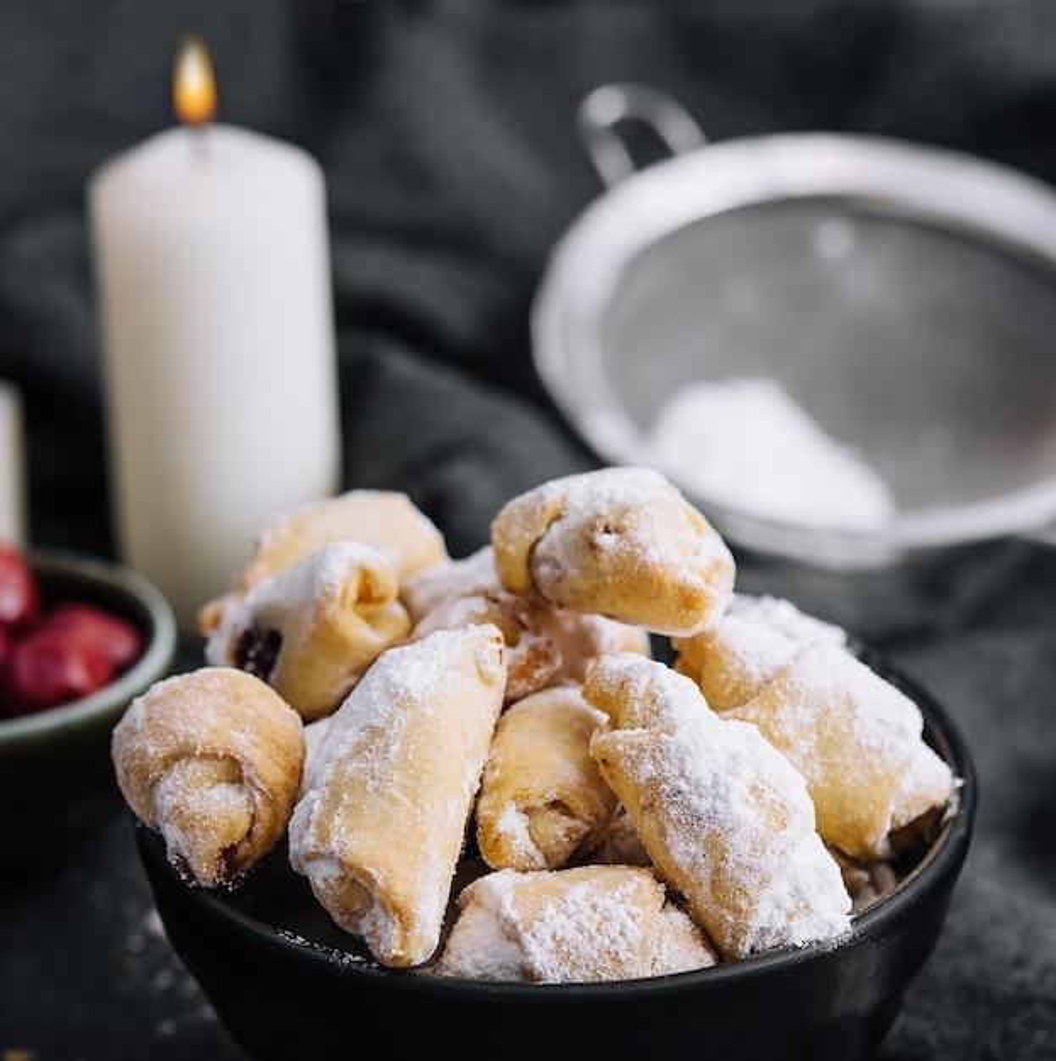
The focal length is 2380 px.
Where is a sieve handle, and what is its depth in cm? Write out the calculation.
Position in the image: (631, 109)
Edges: (578, 131), (694, 121)
Apparent span = √((694 − 578)² + (131 − 121)²) = 116 px
True span ≈ 4.2 cm
Distance = focal length × true span ÷ apparent span = 2380 × 4.2 ÷ 116 = 86.2 cm
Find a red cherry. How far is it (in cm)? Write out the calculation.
Position in the image: (97, 631)
Edges: (51, 611), (141, 651)
Apparent span = √((141 − 51)² + (651 − 611)²) = 98 px
True span ≈ 2.6 cm
Distance = focal length × true span ÷ apparent span = 2380 × 2.6 ÷ 98 = 63.1 cm
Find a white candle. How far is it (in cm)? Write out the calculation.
Position in the image: (216, 349)
Edges: (190, 634), (216, 126)
Apparent span = √((216 − 190)² + (634 − 126)²) = 509 px
True span ≈ 15.4 cm
Distance = focal length × true span ÷ apparent span = 2380 × 15.4 ÷ 509 = 72.0 cm
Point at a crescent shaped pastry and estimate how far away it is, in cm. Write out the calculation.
Position in the image: (399, 788)
Edges: (358, 934), (450, 633)
Apparent span = √((450 − 358)² + (934 − 633)²) = 315 px
True span ≈ 5.9 cm
Distance = focal length × true span ÷ apparent span = 2380 × 5.9 ÷ 315 = 44.6 cm
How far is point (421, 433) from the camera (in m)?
0.750
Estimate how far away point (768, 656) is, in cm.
47.6
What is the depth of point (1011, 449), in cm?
79.9
